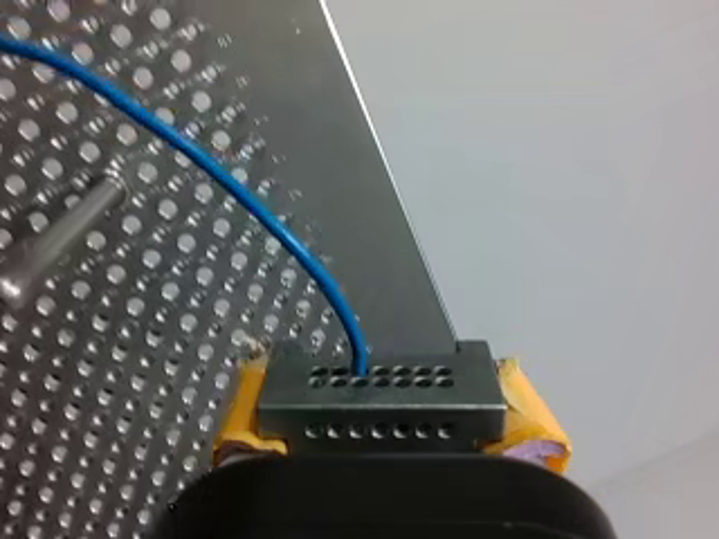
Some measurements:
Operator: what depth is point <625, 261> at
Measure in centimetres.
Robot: 42.9 cm
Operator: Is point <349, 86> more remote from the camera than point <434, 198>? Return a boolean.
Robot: false
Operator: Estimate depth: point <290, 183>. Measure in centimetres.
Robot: 35.6 cm
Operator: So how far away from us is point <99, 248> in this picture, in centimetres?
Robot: 35.3 cm
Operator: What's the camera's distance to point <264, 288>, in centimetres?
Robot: 37.2 cm
